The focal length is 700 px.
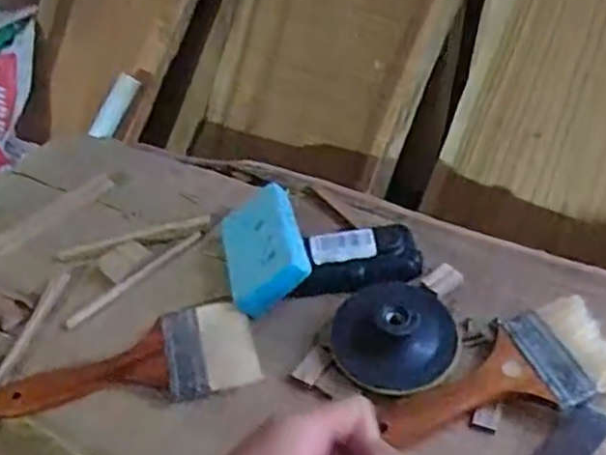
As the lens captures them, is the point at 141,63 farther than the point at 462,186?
Yes

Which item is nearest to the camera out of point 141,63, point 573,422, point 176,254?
point 573,422

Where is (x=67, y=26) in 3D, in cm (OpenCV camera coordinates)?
(-30.4, -25.9, 91.4)

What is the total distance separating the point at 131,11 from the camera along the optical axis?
0.882 meters

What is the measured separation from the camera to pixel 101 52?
891mm

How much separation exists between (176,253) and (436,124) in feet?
1.099

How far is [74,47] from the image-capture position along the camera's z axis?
90.7 centimetres

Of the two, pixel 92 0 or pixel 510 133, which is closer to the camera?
pixel 510 133

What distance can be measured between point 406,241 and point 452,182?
7.41 inches

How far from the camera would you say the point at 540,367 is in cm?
45.1

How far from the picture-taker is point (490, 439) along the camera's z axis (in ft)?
1.442

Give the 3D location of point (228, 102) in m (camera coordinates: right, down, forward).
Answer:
(-0.087, -0.146, 0.824)

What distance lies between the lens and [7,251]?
619 millimetres

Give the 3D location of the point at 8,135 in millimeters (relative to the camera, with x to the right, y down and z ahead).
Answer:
(-363, -113, 877)

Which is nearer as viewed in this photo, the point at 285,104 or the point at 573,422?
the point at 573,422

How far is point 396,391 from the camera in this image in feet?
1.501

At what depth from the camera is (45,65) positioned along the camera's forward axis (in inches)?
36.63

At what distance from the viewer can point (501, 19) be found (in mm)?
702

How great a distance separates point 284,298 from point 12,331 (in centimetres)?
21.1

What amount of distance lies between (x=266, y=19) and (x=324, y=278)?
0.395 meters

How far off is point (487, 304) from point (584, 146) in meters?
0.216

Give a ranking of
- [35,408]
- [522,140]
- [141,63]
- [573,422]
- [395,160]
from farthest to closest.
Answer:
[141,63], [395,160], [522,140], [35,408], [573,422]

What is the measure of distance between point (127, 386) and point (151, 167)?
25.5 cm
